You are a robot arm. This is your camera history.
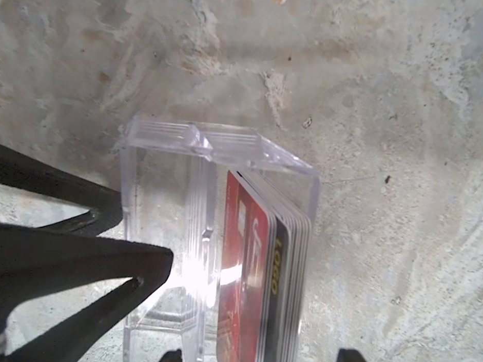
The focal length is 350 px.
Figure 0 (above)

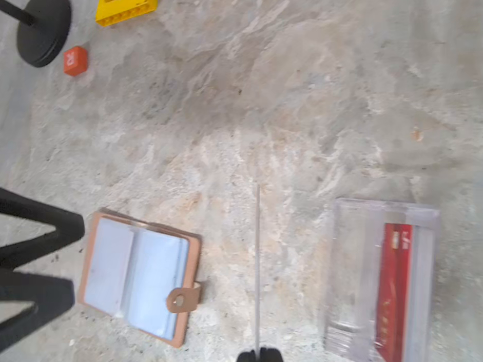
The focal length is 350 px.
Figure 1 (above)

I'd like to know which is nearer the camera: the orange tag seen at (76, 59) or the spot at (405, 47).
Going with the spot at (405, 47).
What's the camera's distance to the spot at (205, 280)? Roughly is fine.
About 14 inches from the camera.
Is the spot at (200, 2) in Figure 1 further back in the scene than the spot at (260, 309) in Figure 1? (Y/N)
Y
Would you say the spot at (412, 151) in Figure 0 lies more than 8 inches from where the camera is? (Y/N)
N
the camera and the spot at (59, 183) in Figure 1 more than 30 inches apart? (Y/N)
N
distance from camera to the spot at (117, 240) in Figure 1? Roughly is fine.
The spot at (117, 240) in Figure 1 sits about 16 inches away.
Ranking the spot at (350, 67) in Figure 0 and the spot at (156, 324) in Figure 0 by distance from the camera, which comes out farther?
The spot at (156, 324) in Figure 0 lies farther out.
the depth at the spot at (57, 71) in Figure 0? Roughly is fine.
It's about 7 inches away.
